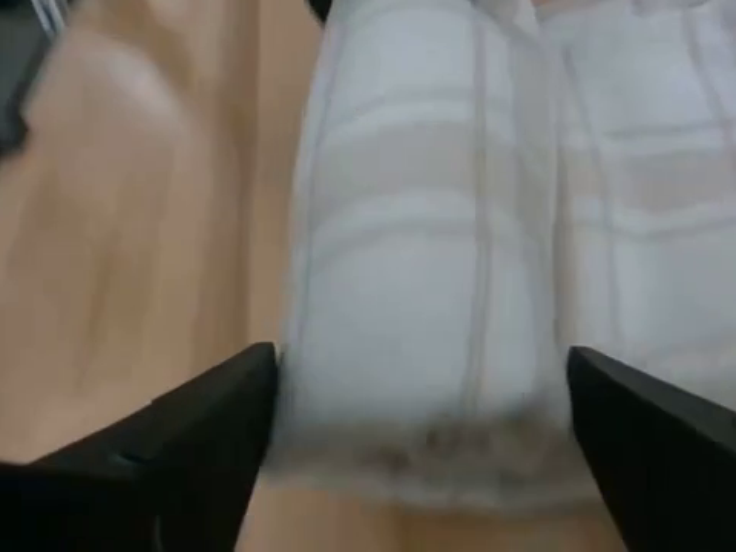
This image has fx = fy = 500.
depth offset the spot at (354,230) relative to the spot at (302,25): -0.159 metres.
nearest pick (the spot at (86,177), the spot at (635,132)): The spot at (635,132).
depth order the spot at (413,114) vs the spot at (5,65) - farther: The spot at (5,65).
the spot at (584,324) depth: 0.127 metres.
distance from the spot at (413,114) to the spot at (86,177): 0.214 metres.
